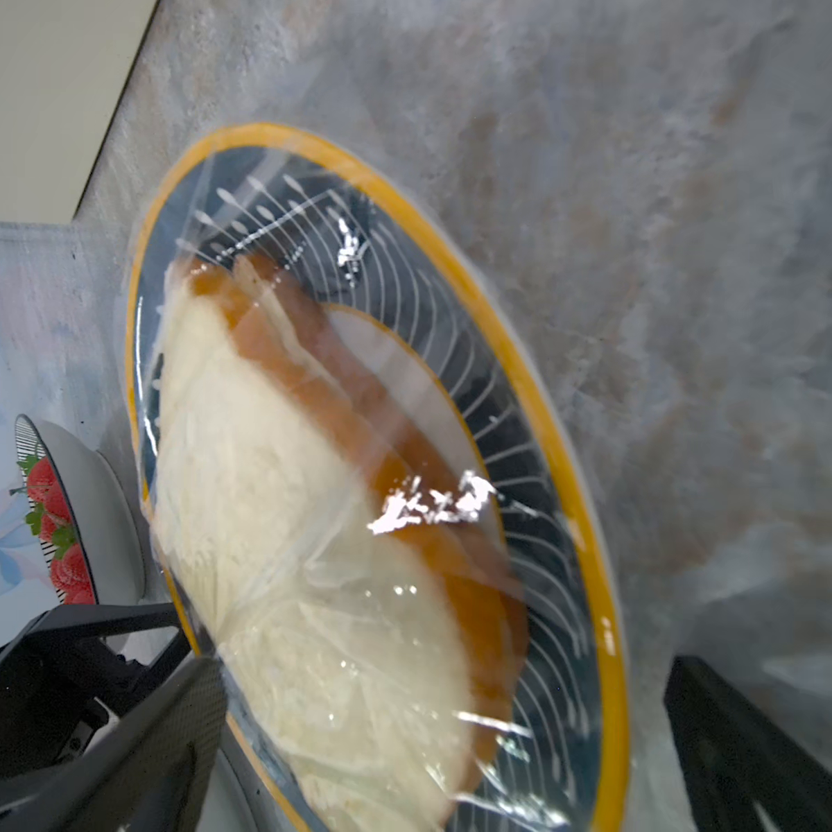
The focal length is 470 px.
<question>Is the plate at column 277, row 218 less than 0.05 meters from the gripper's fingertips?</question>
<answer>no</answer>
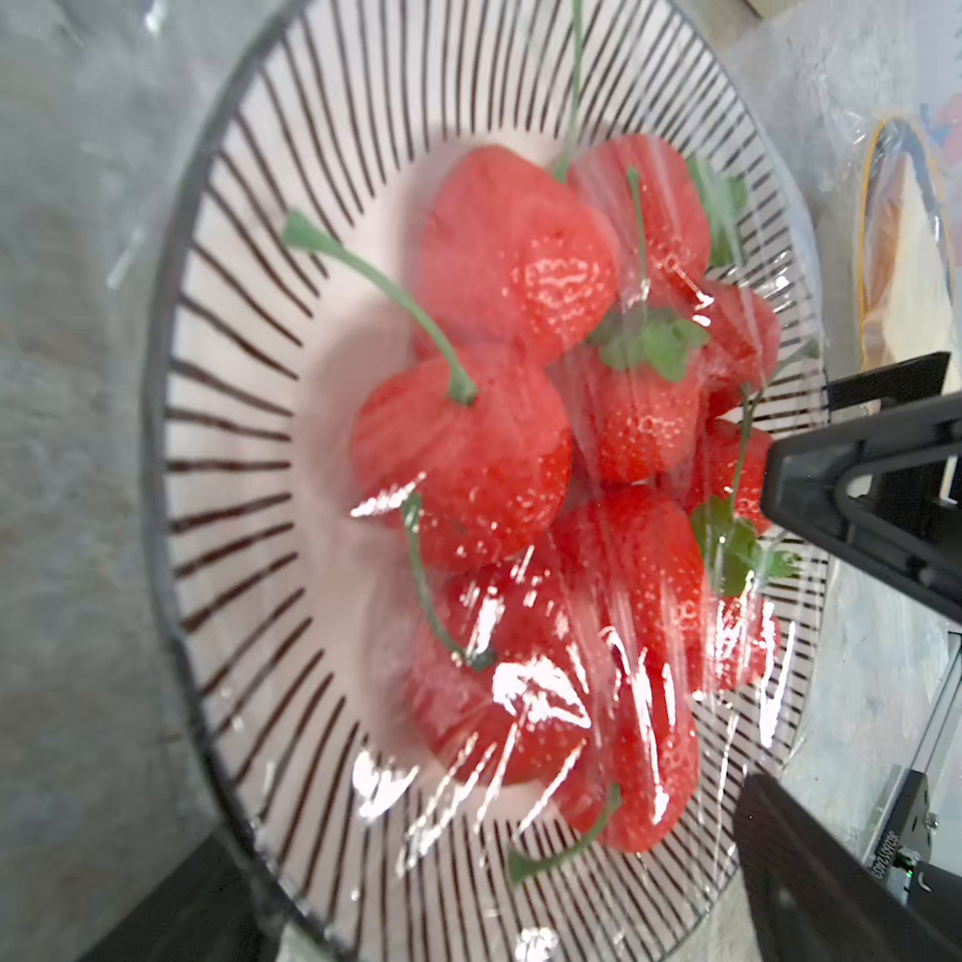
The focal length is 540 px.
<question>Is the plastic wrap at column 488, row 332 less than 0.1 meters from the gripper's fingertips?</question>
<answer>yes</answer>
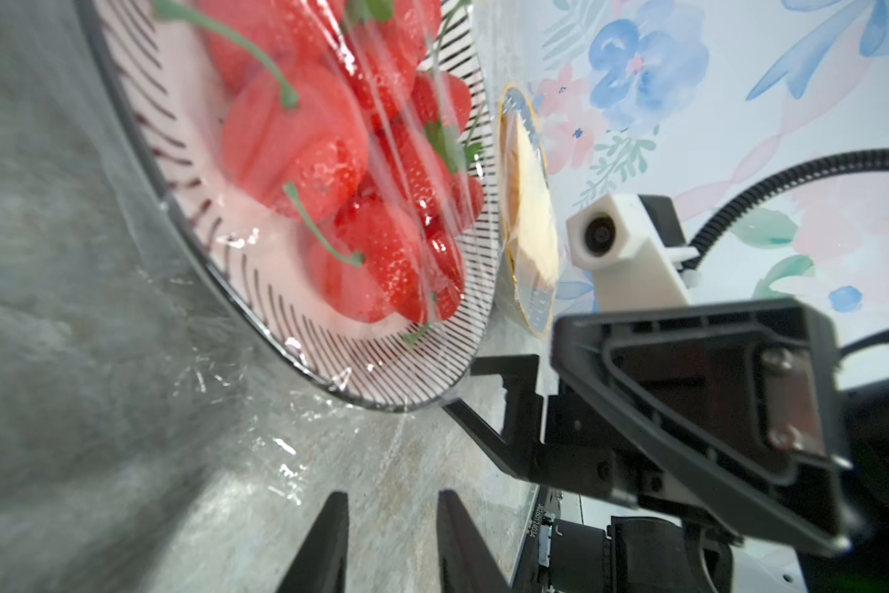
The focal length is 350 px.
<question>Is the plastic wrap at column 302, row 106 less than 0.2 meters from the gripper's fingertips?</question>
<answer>yes</answer>
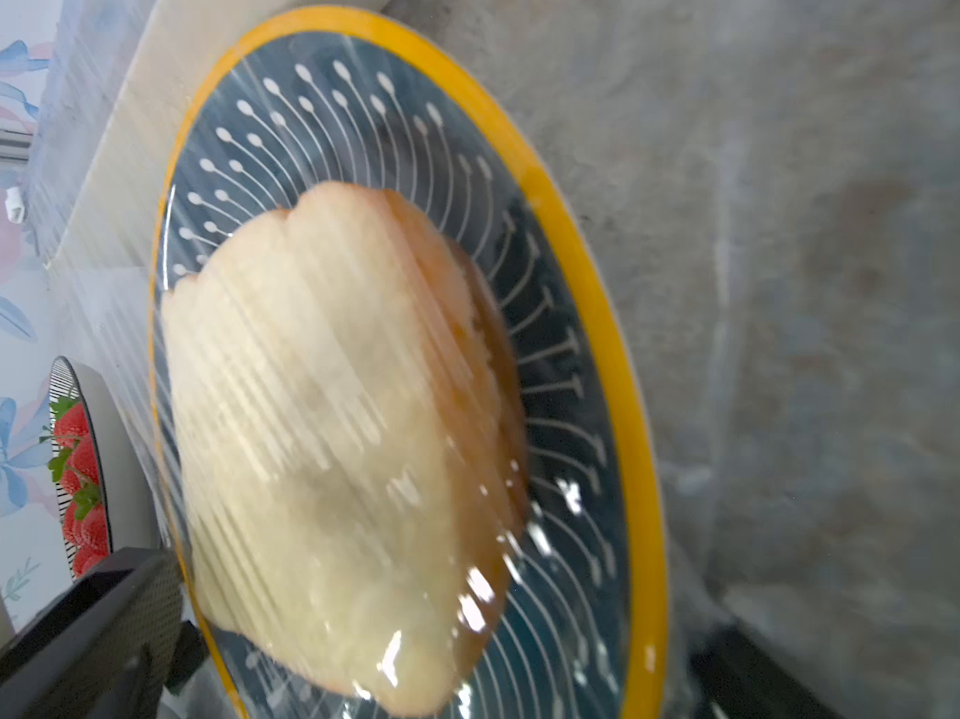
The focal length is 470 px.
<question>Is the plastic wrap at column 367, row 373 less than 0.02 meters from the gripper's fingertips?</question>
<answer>no</answer>
